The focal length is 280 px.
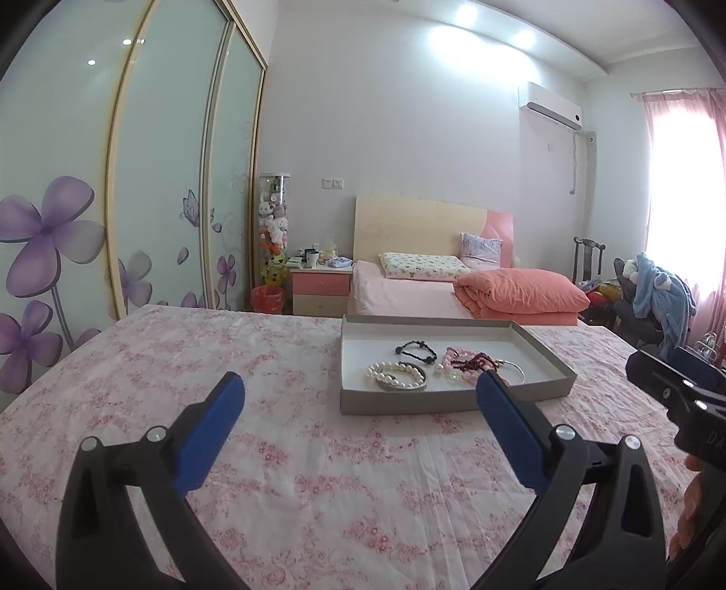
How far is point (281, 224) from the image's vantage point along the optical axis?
2093mm

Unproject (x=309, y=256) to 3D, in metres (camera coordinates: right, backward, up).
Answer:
(-0.410, -2.142, 0.296)

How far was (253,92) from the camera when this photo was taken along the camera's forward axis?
1719 millimetres

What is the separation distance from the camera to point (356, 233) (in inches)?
89.08

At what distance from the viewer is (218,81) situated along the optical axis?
112.0cm

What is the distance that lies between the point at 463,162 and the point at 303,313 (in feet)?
6.214

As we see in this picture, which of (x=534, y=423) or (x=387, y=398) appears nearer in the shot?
(x=534, y=423)

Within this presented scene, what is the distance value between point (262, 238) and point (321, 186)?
2.121 ft

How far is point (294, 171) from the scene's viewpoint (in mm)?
2147

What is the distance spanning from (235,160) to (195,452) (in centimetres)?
211.4

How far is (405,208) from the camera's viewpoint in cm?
224.6

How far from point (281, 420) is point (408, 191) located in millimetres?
2289

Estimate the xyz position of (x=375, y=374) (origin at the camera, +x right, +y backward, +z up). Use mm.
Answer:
(16, -335, -97)

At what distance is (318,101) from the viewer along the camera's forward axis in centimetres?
196.4

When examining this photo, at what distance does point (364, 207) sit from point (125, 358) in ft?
6.918

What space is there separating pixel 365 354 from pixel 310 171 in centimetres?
211.7

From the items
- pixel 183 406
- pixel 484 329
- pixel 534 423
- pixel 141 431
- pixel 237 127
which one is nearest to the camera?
pixel 534 423

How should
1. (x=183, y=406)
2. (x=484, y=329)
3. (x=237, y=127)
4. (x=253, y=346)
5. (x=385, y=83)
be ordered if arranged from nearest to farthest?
1. (x=183, y=406)
2. (x=253, y=346)
3. (x=484, y=329)
4. (x=237, y=127)
5. (x=385, y=83)

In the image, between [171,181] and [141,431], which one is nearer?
[141,431]

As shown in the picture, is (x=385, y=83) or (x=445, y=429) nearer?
(x=445, y=429)

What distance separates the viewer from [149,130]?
0.753 m

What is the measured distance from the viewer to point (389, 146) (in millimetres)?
2135

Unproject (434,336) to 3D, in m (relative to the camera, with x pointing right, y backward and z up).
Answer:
(0.124, -0.478, -0.071)
